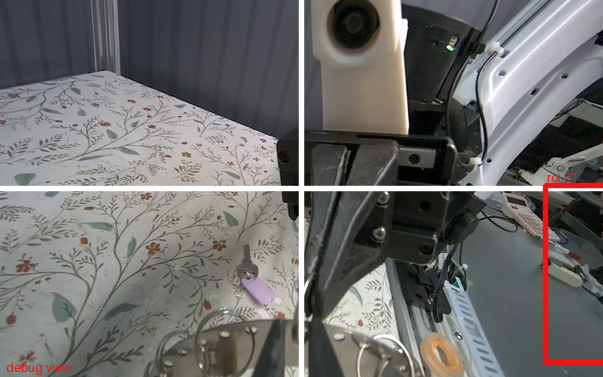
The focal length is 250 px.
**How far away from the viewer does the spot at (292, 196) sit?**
Approximately 18.6 centimeters

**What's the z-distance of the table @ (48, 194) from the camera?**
Approximately 30.2 centimeters

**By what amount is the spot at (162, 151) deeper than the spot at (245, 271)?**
Approximately 13.3 centimeters

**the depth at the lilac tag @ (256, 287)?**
Approximately 29.8 centimeters

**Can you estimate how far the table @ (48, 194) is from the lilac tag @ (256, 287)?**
Approximately 27.3 centimeters

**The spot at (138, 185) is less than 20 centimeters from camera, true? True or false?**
False

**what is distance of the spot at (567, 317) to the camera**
Approximately 47.0 centimeters

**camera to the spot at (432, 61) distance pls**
Approximately 18.6 centimeters

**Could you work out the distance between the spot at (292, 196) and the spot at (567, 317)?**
Approximately 59.7 centimeters

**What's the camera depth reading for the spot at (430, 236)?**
Approximately 15.1 centimeters

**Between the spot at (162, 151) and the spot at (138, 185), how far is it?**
Approximately 9.9 centimeters

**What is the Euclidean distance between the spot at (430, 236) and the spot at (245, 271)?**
Approximately 22.6 centimeters

